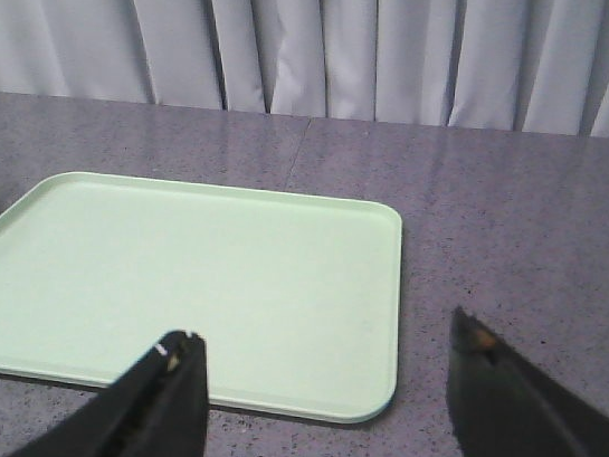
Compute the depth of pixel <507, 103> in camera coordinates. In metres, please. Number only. 0.710
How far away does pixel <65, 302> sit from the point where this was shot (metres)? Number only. 0.445
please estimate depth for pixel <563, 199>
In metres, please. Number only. 0.578
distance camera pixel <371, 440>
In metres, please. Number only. 0.339
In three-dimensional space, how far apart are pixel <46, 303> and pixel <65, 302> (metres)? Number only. 0.014
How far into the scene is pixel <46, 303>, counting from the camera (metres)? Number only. 0.445
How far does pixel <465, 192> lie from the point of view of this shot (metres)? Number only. 0.594
